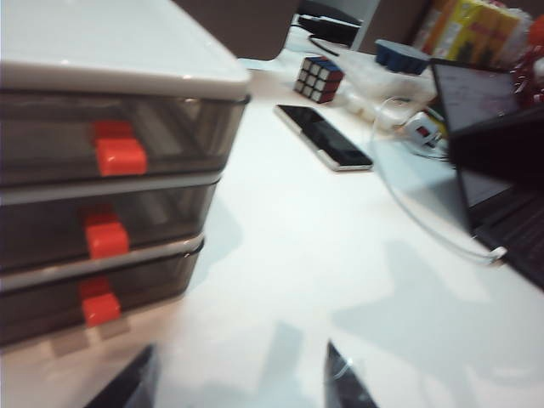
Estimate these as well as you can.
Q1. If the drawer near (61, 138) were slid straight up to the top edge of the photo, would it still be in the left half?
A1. Yes.

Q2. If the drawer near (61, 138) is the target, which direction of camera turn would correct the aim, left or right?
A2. Left.

